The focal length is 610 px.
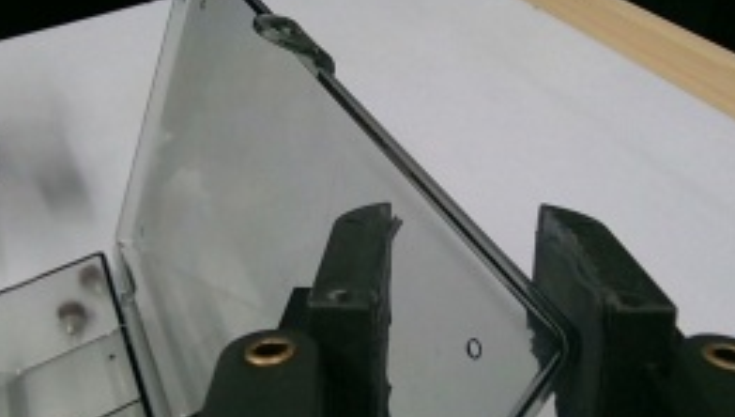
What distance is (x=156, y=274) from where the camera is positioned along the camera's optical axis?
0.729 ft

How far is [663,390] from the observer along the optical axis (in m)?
0.07

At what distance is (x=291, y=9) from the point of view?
0.49 metres

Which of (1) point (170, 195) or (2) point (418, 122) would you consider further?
(2) point (418, 122)

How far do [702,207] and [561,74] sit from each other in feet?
0.44

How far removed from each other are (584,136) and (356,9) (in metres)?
0.22

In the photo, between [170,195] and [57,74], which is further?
[57,74]

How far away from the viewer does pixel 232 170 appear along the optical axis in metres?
0.18

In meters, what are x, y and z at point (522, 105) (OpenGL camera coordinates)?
(0.094, 0.062, -0.367)

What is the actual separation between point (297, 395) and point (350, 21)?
43.5cm

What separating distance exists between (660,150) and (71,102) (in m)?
0.37

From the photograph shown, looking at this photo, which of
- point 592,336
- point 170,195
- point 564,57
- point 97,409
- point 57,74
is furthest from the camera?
point 57,74

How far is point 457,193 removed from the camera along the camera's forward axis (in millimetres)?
317

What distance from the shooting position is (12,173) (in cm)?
36.8

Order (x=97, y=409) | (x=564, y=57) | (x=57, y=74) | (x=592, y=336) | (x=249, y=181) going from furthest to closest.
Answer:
(x=57, y=74)
(x=564, y=57)
(x=97, y=409)
(x=249, y=181)
(x=592, y=336)

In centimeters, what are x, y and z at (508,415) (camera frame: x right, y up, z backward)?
(1.9, -2.7, -8.0)

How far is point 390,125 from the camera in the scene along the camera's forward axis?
0.36m

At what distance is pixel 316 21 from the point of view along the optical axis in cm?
47.0

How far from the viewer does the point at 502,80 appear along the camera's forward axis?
1.274ft

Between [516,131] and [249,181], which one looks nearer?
[249,181]

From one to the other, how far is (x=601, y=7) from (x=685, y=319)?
1.084ft

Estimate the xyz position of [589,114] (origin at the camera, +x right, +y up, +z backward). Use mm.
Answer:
(132, 56, -355)
